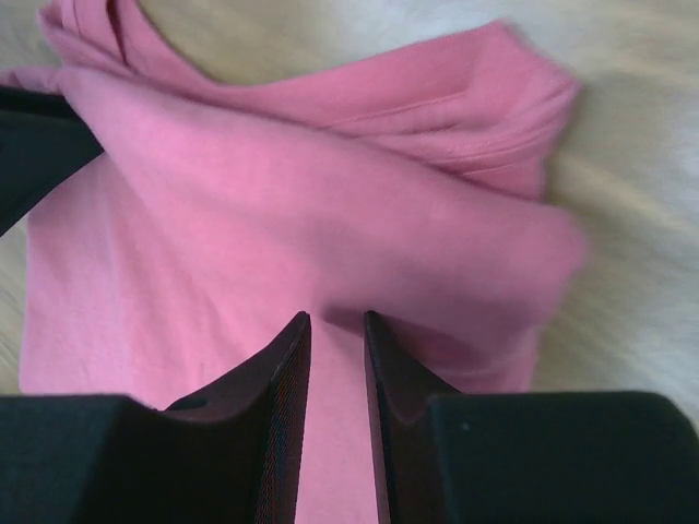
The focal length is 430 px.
* **extra camera distance the surface at (670, 329) compared to the surface at (433, 391) (centimeters):** 4.4
* **the surface at (291, 390)-the coral-pink t-shirt at (274, 195) closer to camera:** surface at (291, 390)
* **the surface at (139, 111) to the coral-pink t-shirt at (274, 195) dist (centimeters):** 6.9
